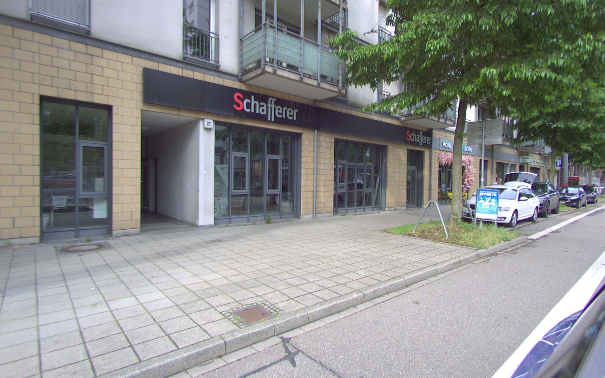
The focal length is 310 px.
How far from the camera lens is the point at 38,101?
6.63 meters

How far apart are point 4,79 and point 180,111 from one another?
339 cm

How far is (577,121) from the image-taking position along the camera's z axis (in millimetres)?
17052

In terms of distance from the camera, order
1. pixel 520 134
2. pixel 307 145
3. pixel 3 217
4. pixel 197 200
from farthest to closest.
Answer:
pixel 520 134
pixel 307 145
pixel 197 200
pixel 3 217

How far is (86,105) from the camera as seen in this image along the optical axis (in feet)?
23.8

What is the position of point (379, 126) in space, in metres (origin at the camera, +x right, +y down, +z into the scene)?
(3.52, -2.46, 13.65)

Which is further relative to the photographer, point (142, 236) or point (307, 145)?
point (307, 145)

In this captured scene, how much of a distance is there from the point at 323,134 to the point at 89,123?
7.68 m

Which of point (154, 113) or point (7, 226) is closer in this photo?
point (7, 226)

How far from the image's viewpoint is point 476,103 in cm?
972

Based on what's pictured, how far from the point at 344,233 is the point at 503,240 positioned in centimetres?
403

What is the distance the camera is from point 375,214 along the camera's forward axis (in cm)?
1282

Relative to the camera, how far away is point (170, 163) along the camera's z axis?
10565mm

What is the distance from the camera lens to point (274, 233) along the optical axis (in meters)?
8.04

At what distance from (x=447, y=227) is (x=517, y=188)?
5.56m

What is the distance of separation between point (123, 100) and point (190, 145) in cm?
220

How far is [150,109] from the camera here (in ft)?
25.5

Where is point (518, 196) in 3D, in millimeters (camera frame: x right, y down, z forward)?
(8286, 395, 11763)

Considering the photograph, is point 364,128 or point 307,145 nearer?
point 307,145

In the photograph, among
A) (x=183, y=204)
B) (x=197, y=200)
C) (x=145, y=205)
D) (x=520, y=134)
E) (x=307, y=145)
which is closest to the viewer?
(x=197, y=200)

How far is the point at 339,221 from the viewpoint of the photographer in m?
10.6

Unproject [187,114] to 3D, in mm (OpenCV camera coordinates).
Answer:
(-2979, -1816, 8375)

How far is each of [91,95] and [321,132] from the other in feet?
23.6
